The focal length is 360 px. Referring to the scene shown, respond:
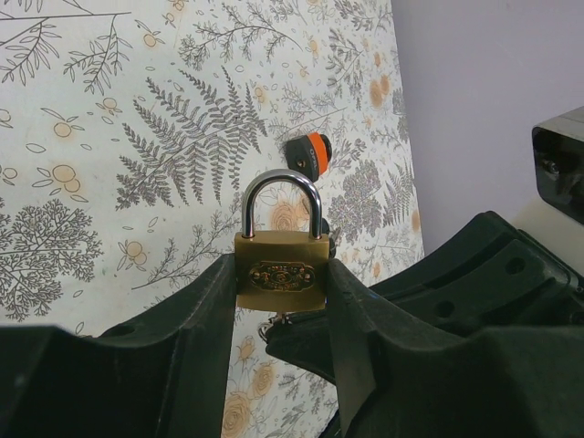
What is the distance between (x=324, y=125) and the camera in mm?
403

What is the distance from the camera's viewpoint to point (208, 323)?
0.267 feet

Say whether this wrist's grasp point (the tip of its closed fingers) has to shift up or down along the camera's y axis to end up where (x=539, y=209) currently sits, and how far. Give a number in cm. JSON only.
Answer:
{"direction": "up", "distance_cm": 2.4}

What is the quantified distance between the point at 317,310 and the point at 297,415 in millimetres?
314

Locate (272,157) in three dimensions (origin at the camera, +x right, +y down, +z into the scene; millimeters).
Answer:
(-12, -60, 332)

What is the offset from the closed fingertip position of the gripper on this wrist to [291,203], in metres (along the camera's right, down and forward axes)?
(0.008, -0.037, 0.205)

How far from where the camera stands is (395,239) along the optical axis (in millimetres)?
557

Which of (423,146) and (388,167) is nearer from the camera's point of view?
(388,167)

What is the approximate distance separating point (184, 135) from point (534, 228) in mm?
222

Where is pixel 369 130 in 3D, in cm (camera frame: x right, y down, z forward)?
(11.6, -12.6, 49.2)

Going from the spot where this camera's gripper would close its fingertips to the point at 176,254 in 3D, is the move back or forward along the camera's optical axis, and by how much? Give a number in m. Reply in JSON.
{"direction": "forward", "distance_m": 0.101}

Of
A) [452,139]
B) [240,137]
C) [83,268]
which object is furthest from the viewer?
[452,139]

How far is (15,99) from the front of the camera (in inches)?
7.05

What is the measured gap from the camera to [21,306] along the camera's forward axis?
0.588 feet

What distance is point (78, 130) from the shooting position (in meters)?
0.20

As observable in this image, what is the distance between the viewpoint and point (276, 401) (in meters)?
0.33

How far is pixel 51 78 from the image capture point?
19.1 cm

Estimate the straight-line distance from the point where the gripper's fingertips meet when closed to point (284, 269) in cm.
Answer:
1.5

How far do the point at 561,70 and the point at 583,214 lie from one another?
1.569 feet

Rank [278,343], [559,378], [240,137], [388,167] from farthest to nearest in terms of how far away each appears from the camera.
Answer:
[388,167] > [240,137] > [278,343] > [559,378]

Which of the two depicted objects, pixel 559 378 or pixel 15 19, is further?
pixel 15 19

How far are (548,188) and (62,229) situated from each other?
0.25 meters

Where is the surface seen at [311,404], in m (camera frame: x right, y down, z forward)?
(0.005, 0.032, 0.062)

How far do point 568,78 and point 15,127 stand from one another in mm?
637

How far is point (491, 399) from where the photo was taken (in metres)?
0.03

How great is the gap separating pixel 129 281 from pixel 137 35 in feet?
0.52
